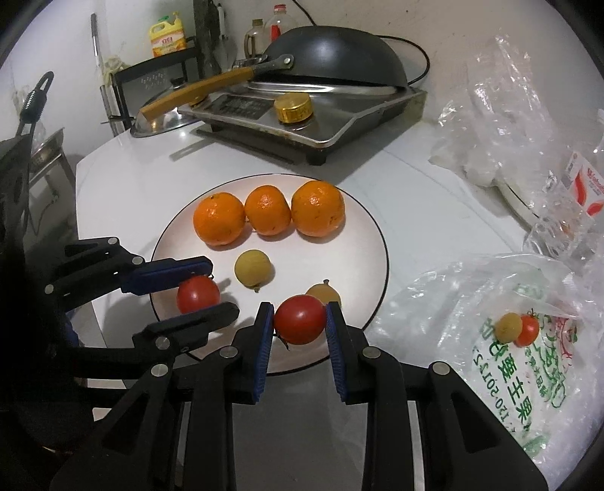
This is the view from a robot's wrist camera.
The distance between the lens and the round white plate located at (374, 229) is 171 mm.
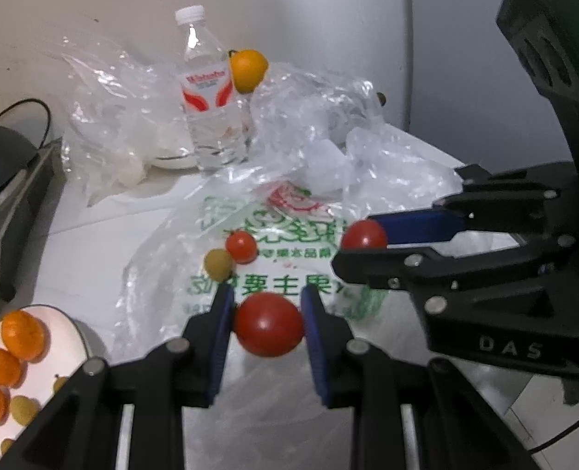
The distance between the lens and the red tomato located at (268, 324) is 103 mm.
